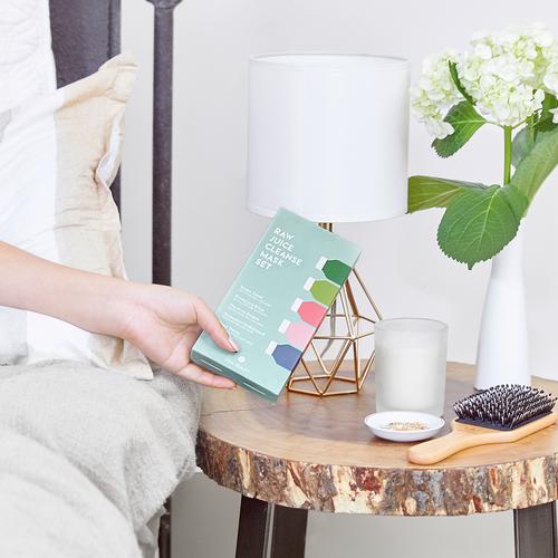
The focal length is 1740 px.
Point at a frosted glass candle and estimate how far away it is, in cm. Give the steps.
Position in the image: (411, 365)
Edges: (410, 318), (411, 410)
Apparent size = sqrt((411 - 410)**2 + (410 - 318)**2) = 92 px
Physical size ~ 9.9 cm
Distance from the camera = focal length * physical size / apparent size = 1740 * 9.9 / 92 = 187.2 cm
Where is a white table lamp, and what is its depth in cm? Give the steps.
Position in the image: (328, 160)
Edges: (318, 53), (345, 391)
Apparent size = sqrt((345 - 318)**2 + (391 - 53)**2) = 339 px
Physical size ~ 37.6 cm
Distance from the camera = focal length * physical size / apparent size = 1740 * 37.6 / 339 = 193.0 cm
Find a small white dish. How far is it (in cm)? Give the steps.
Position in the image: (403, 416)
Edges: (364, 422), (443, 426)
Apparent size = sqrt((443 - 364)**2 + (426 - 422)**2) = 79 px
Physical size ~ 8.4 cm
Distance from the camera = focal length * physical size / apparent size = 1740 * 8.4 / 79 = 185.0 cm
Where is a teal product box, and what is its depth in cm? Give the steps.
Position in the image: (277, 302)
Edges: (234, 381), (321, 229)
Apparent size = sqrt((321 - 234)**2 + (381 - 229)**2) = 175 px
Physical size ~ 18.8 cm
Distance from the camera = focal length * physical size / apparent size = 1740 * 18.8 / 175 = 186.9 cm
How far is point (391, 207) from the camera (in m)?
1.962
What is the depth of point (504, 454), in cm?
176.7
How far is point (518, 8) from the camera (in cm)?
223.7
